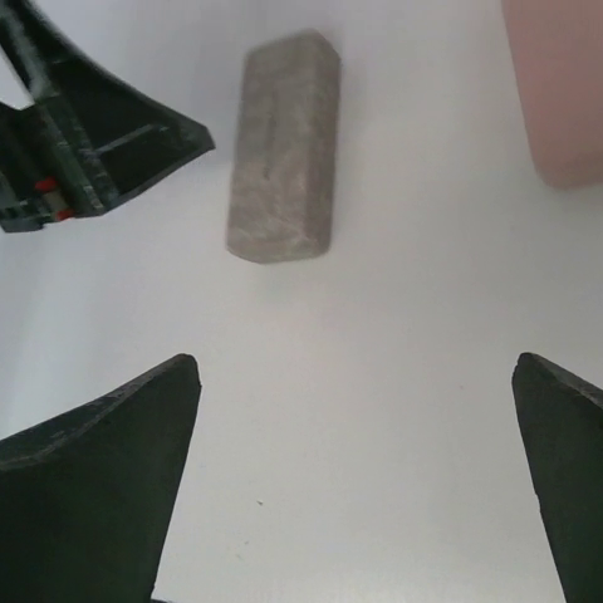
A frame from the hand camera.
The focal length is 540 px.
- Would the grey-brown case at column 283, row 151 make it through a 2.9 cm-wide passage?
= no
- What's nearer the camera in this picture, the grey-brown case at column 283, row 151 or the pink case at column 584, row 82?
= pink case
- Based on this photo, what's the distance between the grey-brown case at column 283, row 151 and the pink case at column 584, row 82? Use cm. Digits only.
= 18.7
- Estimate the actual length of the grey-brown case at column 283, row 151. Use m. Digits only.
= 0.162
